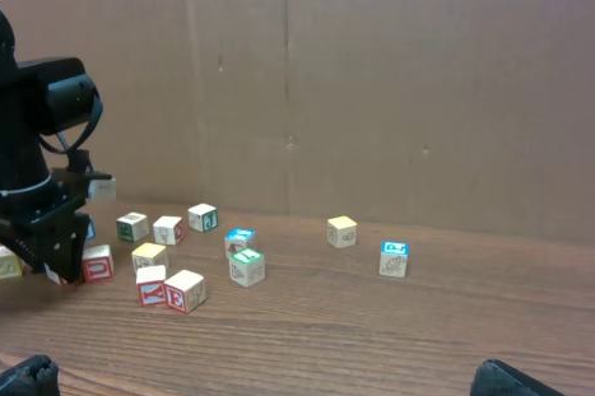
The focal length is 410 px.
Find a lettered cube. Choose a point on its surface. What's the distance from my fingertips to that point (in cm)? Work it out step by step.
Where the fingertips would meet: pixel (274, 379), depth: about 9.5 cm
Lettered cube: pixel (186, 284), depth: about 42.1 cm
Forward = object depth - fingertip depth = 42.1 - 9.5 = 32.6 cm
Right of the fingertips: about -9.0 cm
Down from the fingertips: about 2.3 cm
Distance = sqrt(forward^2 + right^2 + down^2) = sqrt(32.6^2 + (-9.0)^2 + 2.3^2) = 33.9 cm
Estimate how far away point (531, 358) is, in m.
0.35
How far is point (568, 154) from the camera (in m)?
0.51
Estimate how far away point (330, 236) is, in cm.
55.0
